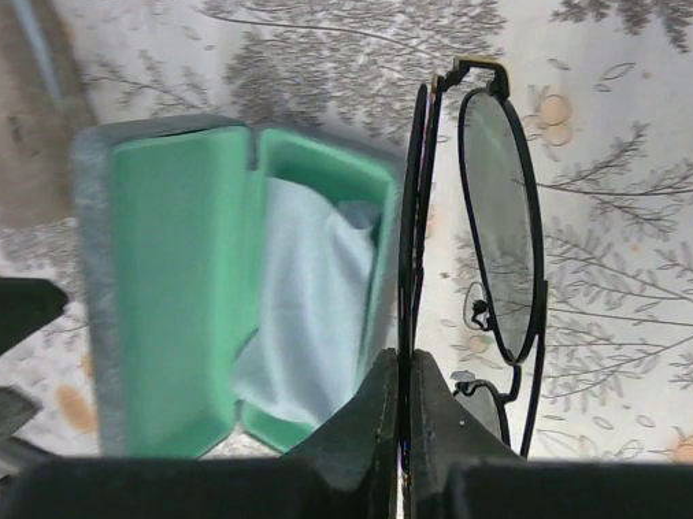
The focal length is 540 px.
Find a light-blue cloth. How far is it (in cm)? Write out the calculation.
Pixel: (296, 370)
Endpoints: (261, 296), (364, 315)
Span in the image = √((364 - 261)² + (315 - 296)²) = 105 px
True span ≈ 4.5 cm
Distance from the camera = focal length · true span / span in the image = 540 · 4.5 / 105 = 23.1 cm
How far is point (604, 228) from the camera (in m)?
0.182
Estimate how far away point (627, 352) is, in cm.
19.4
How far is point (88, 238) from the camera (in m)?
0.172
